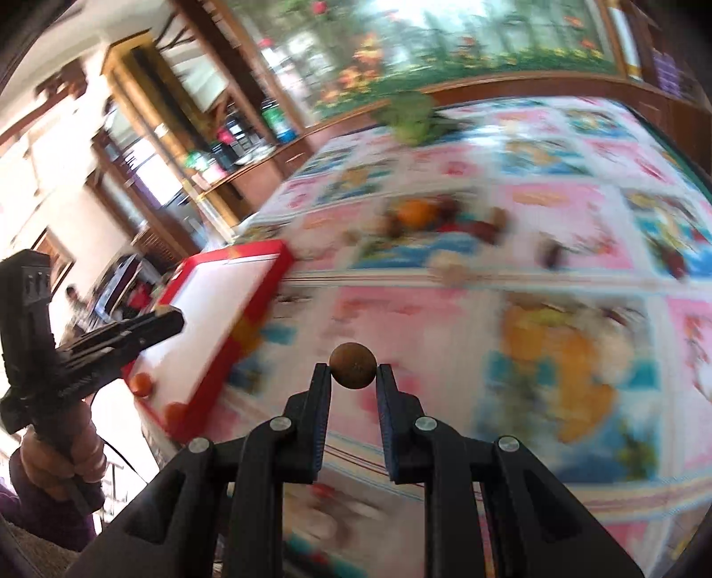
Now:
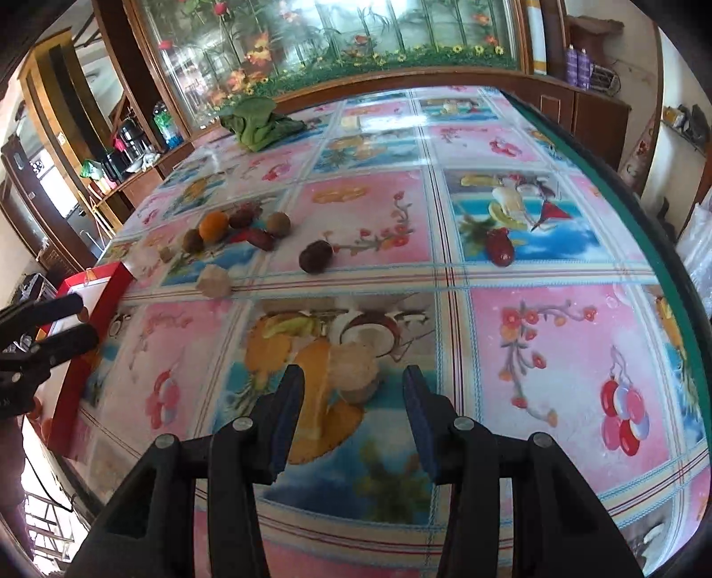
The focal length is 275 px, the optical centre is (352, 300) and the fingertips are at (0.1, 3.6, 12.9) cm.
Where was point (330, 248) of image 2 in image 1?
[557, 248]
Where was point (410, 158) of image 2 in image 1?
[584, 171]
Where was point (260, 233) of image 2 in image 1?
[481, 226]
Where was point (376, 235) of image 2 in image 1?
[588, 241]
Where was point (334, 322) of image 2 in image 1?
[580, 316]
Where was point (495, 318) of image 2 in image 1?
[682, 321]
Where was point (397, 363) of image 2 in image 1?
[632, 353]
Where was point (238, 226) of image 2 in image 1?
[443, 216]
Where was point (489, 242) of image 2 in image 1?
[667, 259]
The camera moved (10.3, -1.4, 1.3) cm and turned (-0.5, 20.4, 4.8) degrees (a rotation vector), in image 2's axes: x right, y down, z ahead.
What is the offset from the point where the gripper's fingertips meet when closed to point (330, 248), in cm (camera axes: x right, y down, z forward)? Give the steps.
Same point in image 1: (557, 248)
Lens distortion: too large to triangulate
Estimated depth ≈ 18.6 cm
Right of the camera = (x - centre x) * depth / focal length = (330 - 352) * 18.6 / 275 = -1.5 cm
Down from the camera = (y - centre y) * depth / focal length = (248 - 300) * 18.6 / 275 = -3.5 cm
From the fingertips = (right, down, depth) - fingertips = (-1.5, -3.5, 18.6) - (0.1, 3.6, 12.9) = (-1.6, -7.1, 5.7) cm
Between the fingers? no
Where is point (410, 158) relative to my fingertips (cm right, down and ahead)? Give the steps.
Same point in image 1: (584, 171)
Lens distortion: too large to triangulate
Estimated depth ≈ 26.2 cm
Right of the camera ≈ 6.2 cm
Down from the camera ≈ -15.3 cm
From the fingertips = (right, down, depth) - fingertips = (6.2, -15.3, 26.2) - (0.1, 3.6, 12.9) = (6.1, -18.9, 13.3) cm
Between the fingers? no
